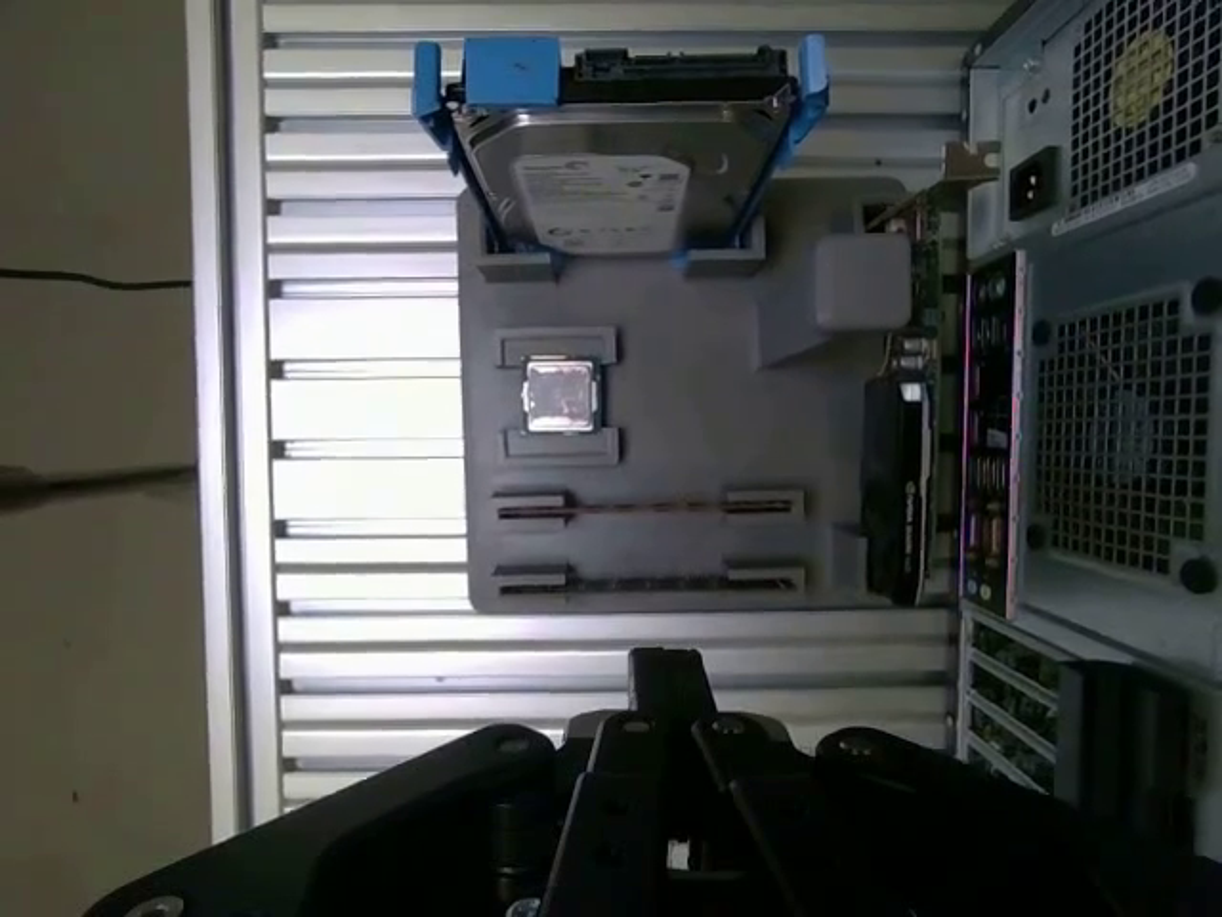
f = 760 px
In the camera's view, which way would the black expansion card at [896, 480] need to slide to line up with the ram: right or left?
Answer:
left
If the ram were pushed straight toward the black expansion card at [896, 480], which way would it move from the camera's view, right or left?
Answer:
right
